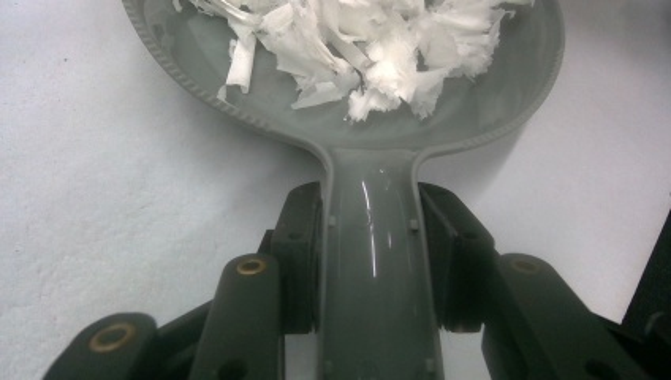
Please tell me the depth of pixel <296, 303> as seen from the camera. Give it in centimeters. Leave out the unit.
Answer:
7
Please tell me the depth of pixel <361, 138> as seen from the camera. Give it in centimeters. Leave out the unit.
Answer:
13
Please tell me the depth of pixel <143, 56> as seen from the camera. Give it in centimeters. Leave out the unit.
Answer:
14
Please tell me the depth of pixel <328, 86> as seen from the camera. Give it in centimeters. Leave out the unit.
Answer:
13
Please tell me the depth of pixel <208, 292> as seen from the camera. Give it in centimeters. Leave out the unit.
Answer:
11
